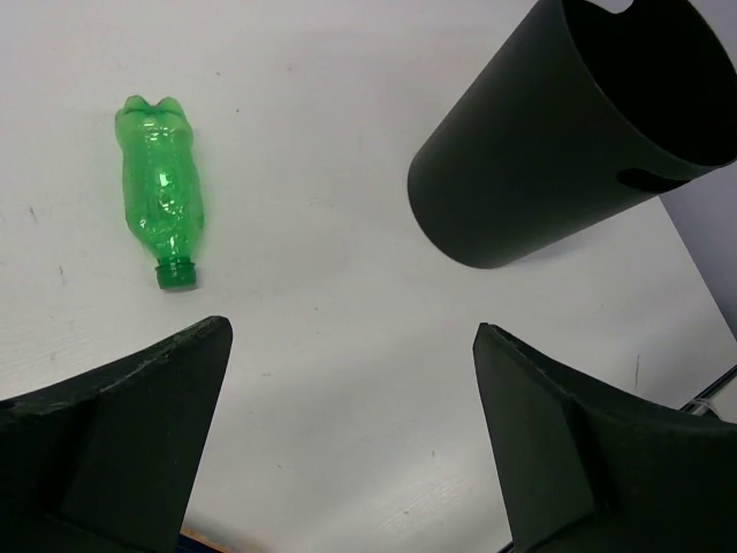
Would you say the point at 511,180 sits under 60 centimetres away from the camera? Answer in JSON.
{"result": true}
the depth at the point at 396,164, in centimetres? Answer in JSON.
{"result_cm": 52.7}
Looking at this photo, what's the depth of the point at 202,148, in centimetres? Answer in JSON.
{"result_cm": 44.1}
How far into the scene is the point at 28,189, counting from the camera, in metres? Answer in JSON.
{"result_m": 0.370}
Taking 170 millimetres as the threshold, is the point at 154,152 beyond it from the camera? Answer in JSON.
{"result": true}
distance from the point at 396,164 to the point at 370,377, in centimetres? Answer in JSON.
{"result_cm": 24.8}
